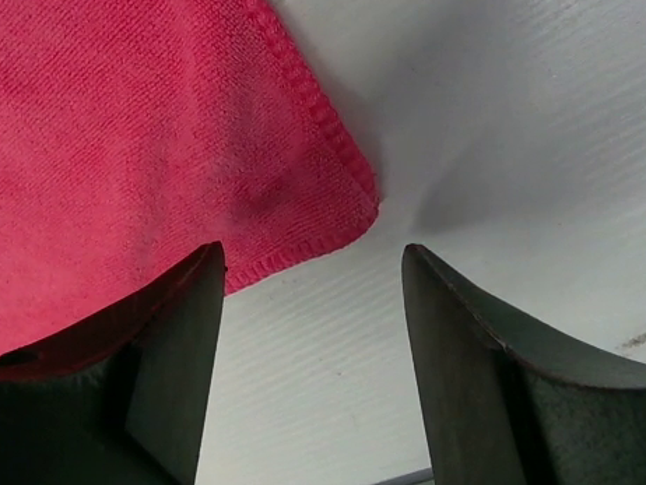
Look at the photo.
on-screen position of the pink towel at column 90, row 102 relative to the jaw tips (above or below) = above
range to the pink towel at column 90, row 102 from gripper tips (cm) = 7.3
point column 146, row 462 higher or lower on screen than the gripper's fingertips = lower
